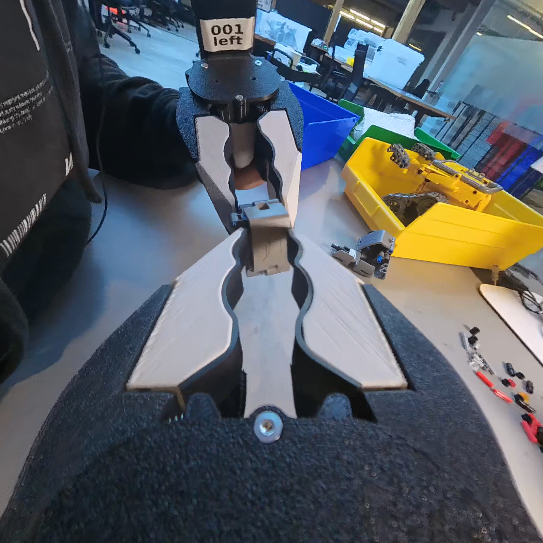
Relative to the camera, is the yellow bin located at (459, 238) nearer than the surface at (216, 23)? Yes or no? no
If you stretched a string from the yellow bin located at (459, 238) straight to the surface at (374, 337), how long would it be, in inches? My estimate is 15.5in.
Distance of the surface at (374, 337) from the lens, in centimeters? Roughly 7.6cm from the viewpoint.
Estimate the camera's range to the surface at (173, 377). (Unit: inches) About 2.6in from the camera.
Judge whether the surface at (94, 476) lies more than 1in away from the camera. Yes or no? yes
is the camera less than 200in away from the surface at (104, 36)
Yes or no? yes
